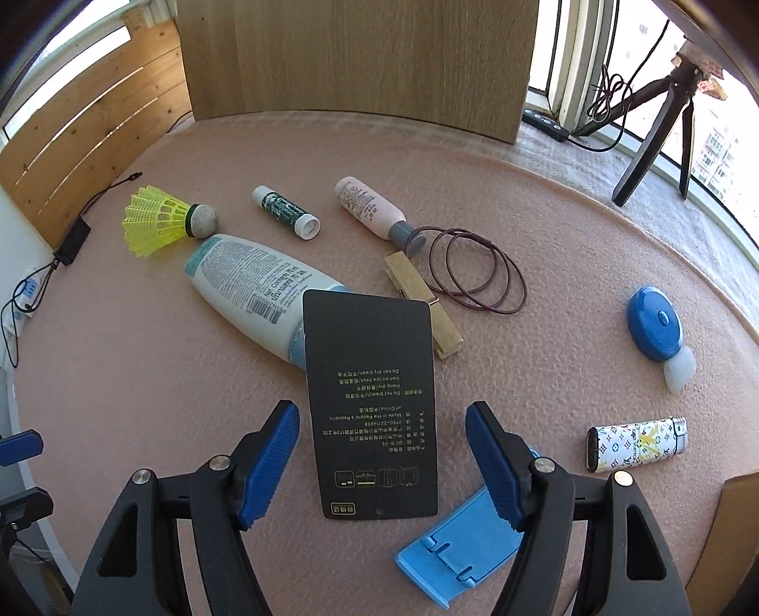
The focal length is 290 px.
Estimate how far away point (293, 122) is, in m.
0.273
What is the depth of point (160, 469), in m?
0.120
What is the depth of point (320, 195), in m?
0.198
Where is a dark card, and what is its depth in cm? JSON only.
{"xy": [370, 375], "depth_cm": 11.1}
